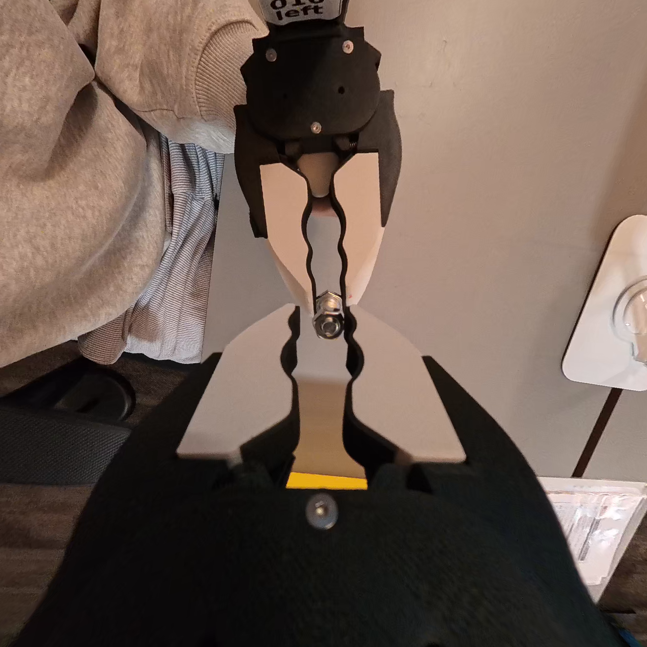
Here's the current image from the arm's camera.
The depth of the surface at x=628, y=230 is 13.5in.
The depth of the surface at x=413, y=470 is 2.5in.
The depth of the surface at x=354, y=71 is 5.7in.
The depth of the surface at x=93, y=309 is 9.8in.
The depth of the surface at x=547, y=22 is 11.2in.
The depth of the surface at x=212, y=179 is 14.3in.
